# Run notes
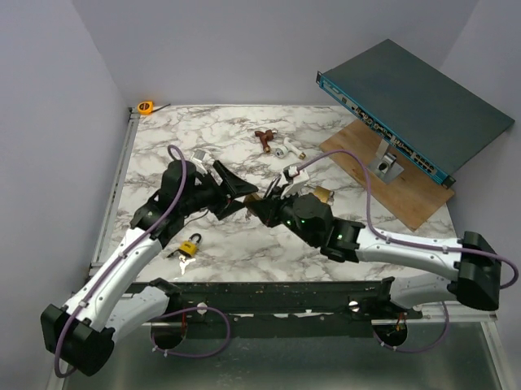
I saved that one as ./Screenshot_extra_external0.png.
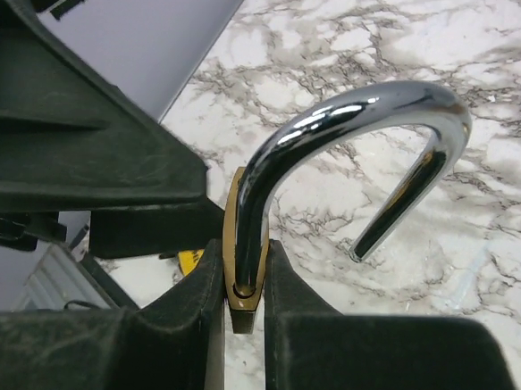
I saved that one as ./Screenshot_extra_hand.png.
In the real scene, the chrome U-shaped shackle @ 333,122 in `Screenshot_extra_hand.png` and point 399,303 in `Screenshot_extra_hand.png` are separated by 28cm, point to point.
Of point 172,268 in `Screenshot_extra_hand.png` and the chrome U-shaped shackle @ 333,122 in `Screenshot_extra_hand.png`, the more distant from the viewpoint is point 172,268 in `Screenshot_extra_hand.png`.
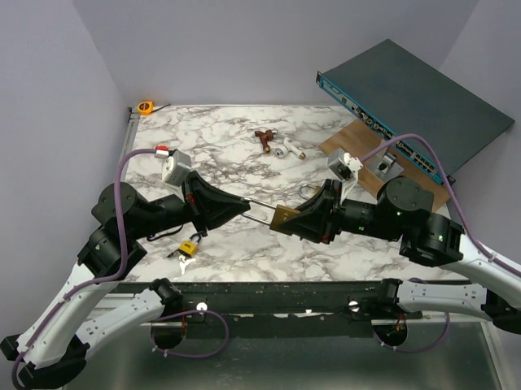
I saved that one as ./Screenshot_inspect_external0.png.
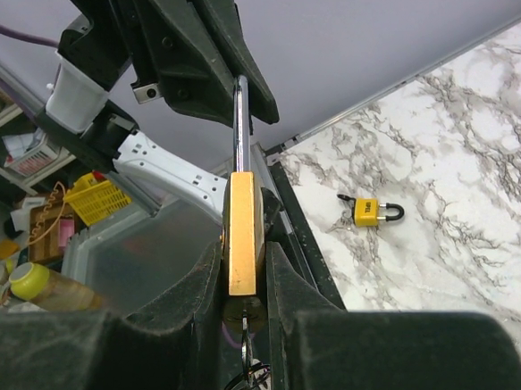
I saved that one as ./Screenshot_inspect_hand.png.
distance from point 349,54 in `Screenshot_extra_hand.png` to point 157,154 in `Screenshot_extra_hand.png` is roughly 43cm
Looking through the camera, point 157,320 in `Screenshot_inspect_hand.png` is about 7cm away.
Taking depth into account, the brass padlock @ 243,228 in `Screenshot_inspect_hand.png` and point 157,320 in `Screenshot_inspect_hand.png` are 5cm apart.
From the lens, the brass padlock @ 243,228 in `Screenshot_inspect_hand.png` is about 11cm away.
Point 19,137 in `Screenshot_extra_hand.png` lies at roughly 10cm from the camera.
